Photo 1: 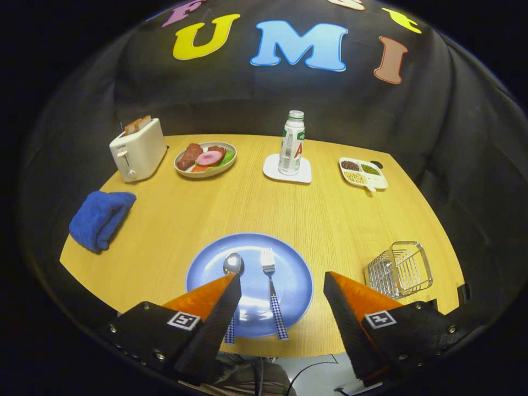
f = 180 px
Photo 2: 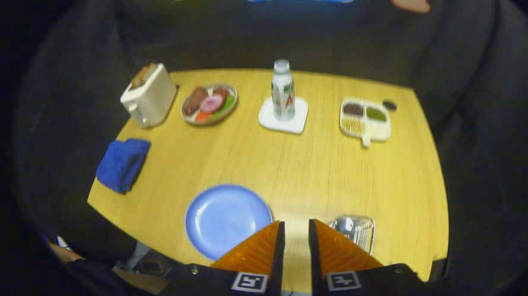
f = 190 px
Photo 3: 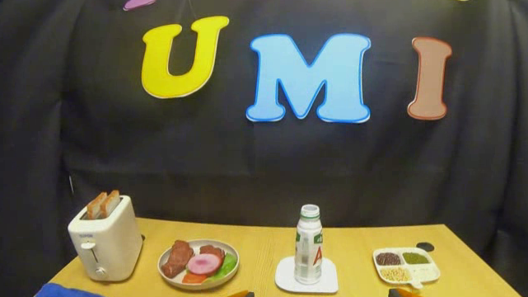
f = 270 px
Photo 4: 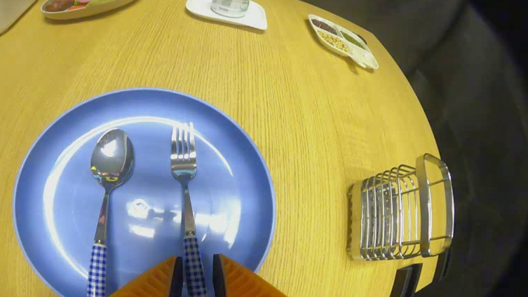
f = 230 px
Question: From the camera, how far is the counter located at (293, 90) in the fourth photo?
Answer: 29.4 cm.

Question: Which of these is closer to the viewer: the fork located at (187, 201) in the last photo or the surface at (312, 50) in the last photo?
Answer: The fork located at (187, 201) in the last photo.

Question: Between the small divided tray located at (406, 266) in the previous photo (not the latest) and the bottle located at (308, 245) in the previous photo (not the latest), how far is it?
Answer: 27.7 cm.

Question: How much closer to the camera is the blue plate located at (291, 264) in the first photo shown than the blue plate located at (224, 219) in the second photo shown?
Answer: 12.9 cm.

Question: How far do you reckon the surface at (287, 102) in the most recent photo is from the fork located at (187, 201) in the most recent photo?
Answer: 18.3 cm.

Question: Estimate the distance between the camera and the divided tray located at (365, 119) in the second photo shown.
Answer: 51.5 cm.

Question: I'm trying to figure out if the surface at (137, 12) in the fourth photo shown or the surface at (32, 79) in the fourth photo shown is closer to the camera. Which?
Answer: The surface at (32, 79) in the fourth photo shown.

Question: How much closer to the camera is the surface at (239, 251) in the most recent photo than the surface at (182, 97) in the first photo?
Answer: 48.1 cm.

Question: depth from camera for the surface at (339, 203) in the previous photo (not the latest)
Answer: 81.2 cm.

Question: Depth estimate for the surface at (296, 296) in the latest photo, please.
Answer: 17.3 cm.

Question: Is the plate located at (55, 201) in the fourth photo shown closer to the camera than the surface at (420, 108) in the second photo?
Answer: Yes.

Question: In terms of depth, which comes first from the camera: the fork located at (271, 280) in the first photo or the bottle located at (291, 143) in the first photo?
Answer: The fork.

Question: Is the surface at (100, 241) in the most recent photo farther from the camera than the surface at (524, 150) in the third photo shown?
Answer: No.

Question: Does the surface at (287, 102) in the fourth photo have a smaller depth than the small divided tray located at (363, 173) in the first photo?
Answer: Yes.

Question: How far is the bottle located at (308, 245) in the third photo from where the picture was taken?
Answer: 50.4 cm.

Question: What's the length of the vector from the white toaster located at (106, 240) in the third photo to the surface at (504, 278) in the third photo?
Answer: 120.0 cm.

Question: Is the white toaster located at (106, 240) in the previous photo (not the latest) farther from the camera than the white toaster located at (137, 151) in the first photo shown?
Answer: Yes.

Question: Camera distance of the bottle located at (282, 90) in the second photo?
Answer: 46.4 cm.

